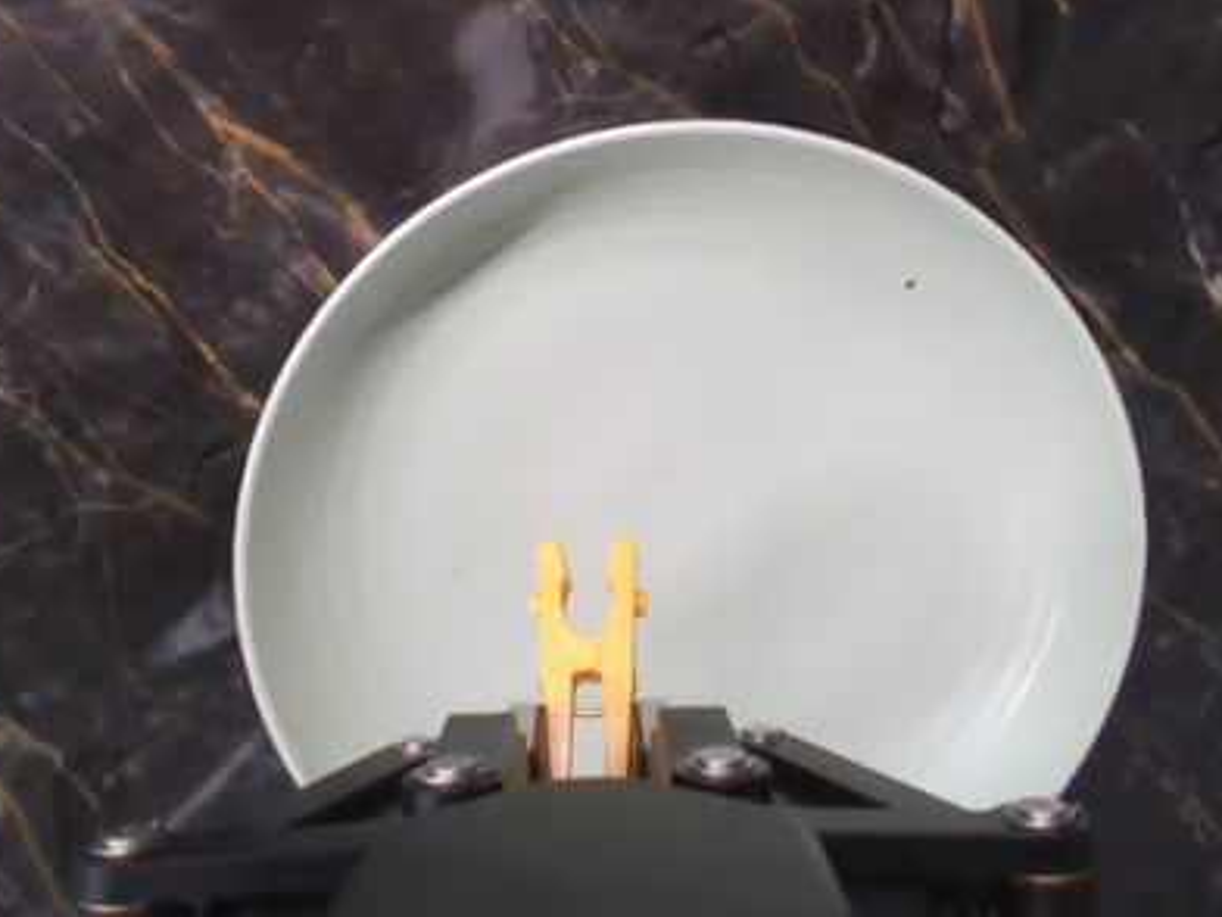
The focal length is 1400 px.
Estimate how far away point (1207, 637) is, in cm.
34.4
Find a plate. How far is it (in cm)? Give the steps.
Position in the image: (702, 344)
Opposite edges: (253, 442), (1135, 475)
Size in the image = √((1135 - 253)² + (475 - 442)²) = 883 px
Actual size ≈ 18.8 cm
Depth = focal length · actual size / size in the image = 1400 · 18.8 / 883 = 29.8 cm
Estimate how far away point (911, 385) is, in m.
0.32
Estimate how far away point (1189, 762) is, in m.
0.35
